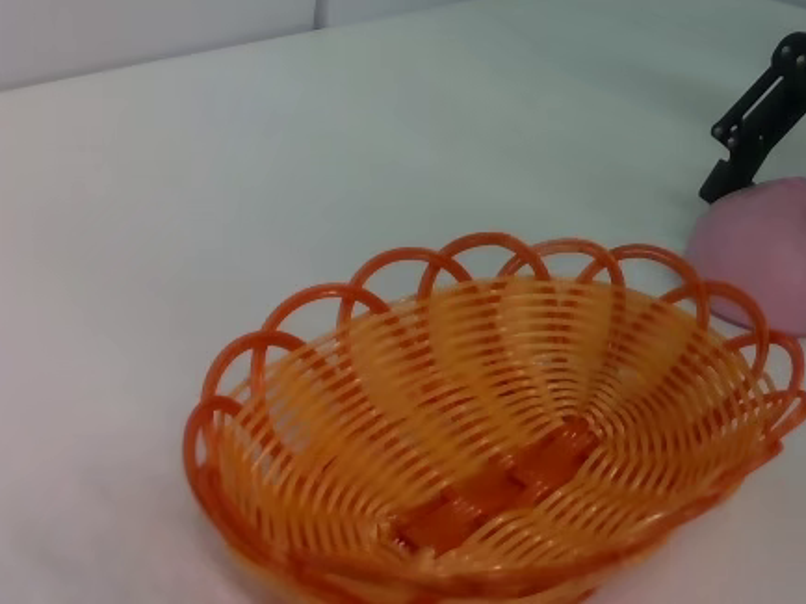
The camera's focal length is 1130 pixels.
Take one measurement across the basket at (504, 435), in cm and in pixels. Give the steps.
Actual size ≈ 14.5 cm
Edges: (190, 419), (803, 419)
Size in the image = 803 − 190 = 613 px
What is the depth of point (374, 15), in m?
0.66
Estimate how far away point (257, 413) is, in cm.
27.4
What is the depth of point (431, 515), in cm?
28.2
